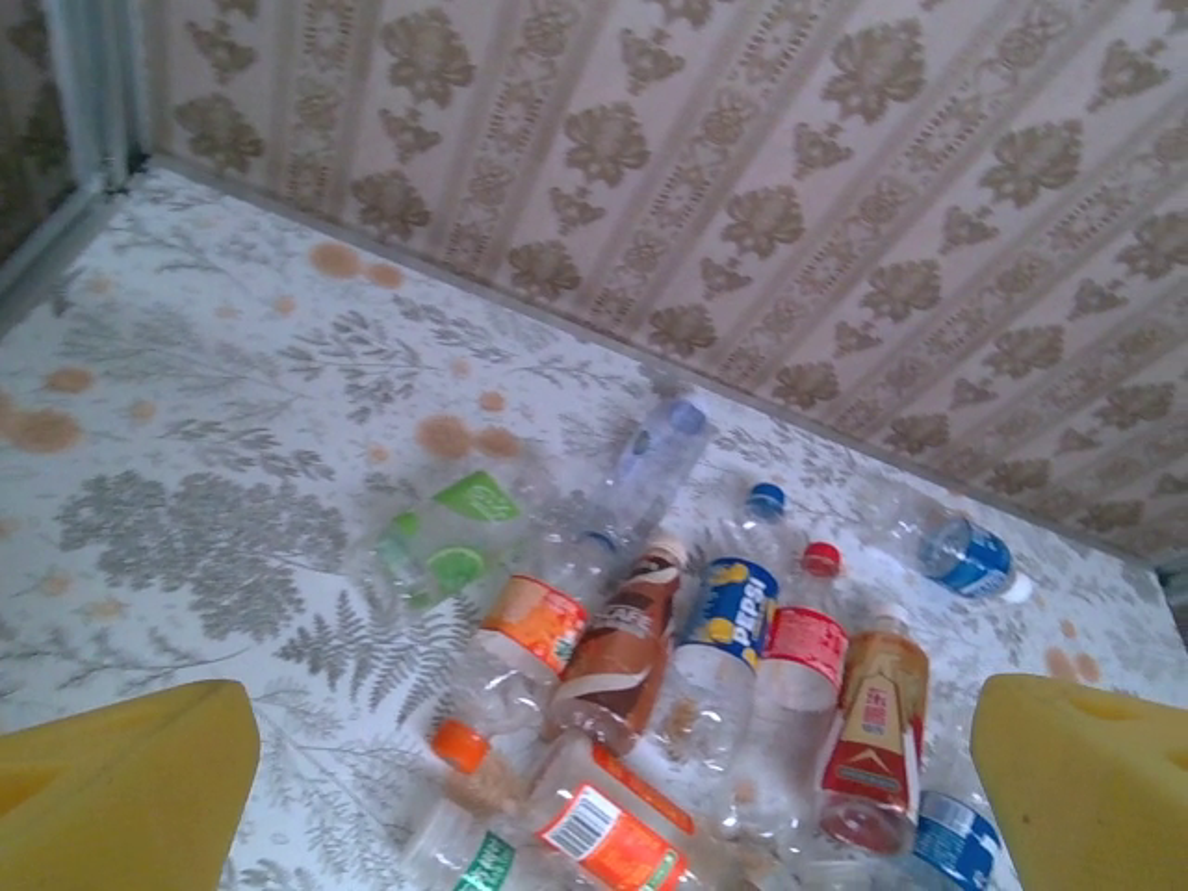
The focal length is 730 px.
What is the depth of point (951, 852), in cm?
45.9
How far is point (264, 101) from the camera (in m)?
0.553
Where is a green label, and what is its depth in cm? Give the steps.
Pixel: (476, 496)
Edge pixels: (435, 496), (507, 496)
Size in pixels = 507 - 435 = 72 px
Actual size ≈ 4.5 cm
Depth = focal length · actual size / size in pixels = 730 · 4.5 / 72 = 45.6 cm
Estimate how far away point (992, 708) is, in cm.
9.0
